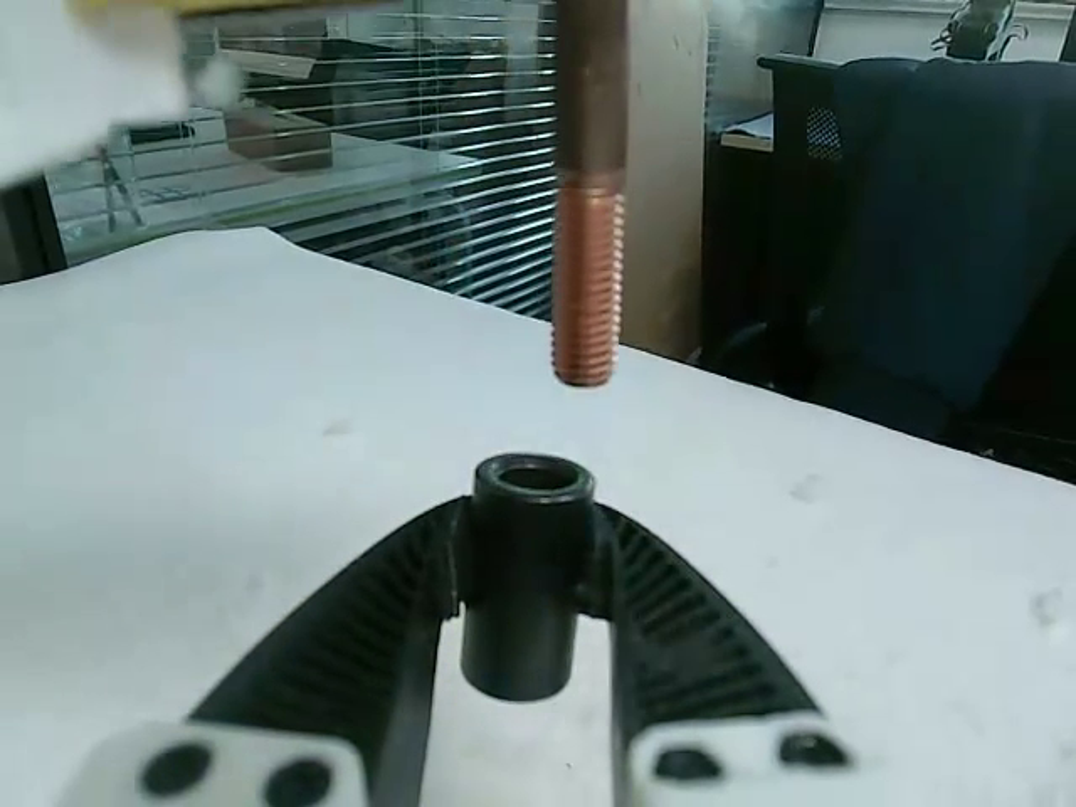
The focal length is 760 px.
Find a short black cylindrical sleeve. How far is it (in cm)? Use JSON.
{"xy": [530, 589], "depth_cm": 10.9}
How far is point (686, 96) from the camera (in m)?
1.119
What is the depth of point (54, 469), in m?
0.369
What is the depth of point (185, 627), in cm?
28.4
